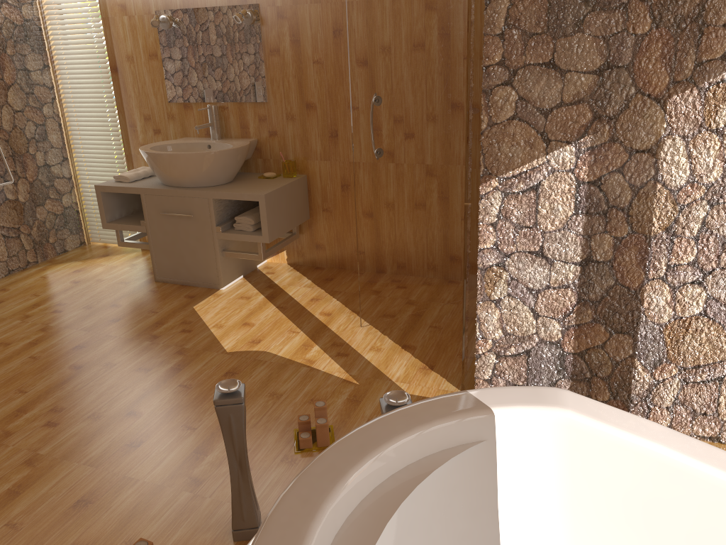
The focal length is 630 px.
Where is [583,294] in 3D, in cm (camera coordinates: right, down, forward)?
(72, 7, 206)

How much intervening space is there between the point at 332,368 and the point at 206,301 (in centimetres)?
108

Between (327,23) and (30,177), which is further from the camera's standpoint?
(30,177)

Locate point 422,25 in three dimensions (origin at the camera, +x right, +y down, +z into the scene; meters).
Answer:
(0.25, -1.05, 2.68)

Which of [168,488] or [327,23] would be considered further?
[327,23]

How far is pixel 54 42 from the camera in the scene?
406cm

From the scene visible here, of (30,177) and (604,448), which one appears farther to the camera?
(30,177)

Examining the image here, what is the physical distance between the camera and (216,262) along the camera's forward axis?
3.53 m

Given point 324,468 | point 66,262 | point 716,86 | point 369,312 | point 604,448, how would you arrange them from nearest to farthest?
point 324,468 < point 604,448 < point 716,86 < point 369,312 < point 66,262

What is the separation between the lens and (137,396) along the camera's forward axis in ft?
8.29

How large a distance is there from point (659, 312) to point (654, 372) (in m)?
0.21

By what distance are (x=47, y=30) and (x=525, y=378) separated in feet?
12.0

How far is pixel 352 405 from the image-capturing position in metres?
2.40

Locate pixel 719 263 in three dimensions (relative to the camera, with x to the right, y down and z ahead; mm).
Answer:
(1064, -26, 1877)

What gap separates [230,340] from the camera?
297 cm

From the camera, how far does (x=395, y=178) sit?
9.30 feet

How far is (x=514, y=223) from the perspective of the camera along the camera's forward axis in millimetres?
2064

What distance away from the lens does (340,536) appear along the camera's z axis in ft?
2.98

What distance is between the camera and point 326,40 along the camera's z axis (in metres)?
3.37

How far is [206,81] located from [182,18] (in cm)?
37

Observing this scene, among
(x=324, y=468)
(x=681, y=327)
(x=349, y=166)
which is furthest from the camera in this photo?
(x=349, y=166)

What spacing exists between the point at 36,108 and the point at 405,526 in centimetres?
392

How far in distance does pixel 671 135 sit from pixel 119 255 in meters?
3.54
